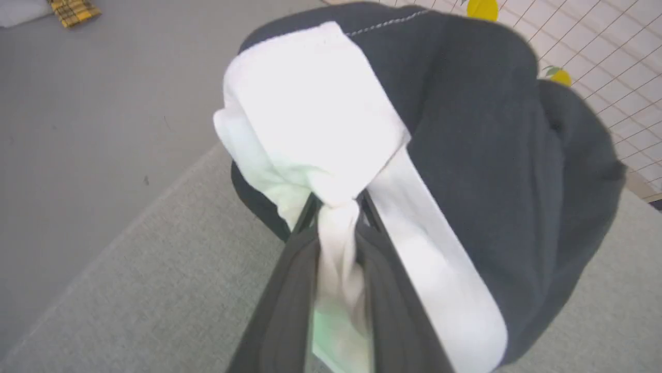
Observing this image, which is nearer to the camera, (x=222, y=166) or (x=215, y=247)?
(x=215, y=247)

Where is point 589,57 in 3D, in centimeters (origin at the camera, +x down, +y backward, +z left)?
(-25.4, -51.1, -55.2)

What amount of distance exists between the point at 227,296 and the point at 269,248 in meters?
0.037

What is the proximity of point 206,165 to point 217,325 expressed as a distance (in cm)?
10.7

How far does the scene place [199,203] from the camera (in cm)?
17.4

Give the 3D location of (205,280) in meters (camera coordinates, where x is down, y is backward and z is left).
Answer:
(0.063, -0.155, 0.077)

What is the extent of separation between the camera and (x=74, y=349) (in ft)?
0.438

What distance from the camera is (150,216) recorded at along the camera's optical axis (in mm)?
165

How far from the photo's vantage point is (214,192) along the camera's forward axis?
17.9 centimetres

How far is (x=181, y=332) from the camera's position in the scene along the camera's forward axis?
142 mm

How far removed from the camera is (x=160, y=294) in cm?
14.9

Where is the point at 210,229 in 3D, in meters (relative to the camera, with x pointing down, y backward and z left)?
(0.034, -0.168, 0.079)

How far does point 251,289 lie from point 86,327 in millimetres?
97

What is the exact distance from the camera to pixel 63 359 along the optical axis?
13.1 cm

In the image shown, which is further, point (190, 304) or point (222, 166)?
point (222, 166)

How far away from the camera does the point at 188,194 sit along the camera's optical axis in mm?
176

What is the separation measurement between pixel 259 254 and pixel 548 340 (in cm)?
19.2

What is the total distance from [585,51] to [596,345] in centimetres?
62.9

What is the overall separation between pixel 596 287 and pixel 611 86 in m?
0.631

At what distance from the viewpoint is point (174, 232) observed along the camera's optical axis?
0.164m
